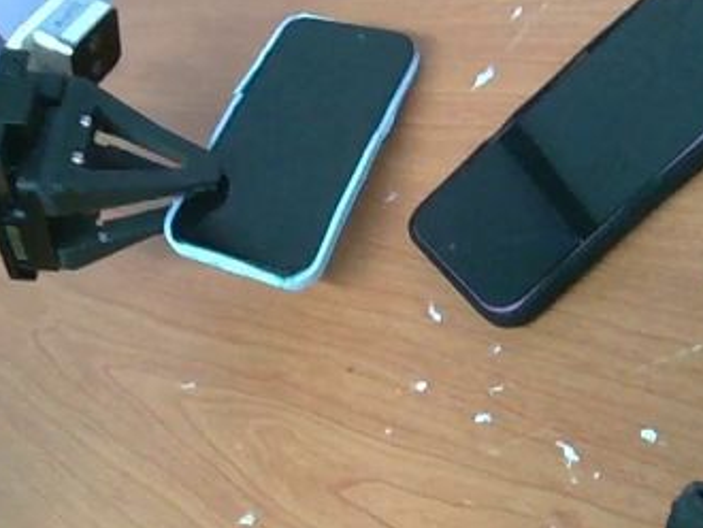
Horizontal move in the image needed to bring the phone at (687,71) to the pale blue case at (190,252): left.
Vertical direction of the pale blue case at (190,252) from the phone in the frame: down
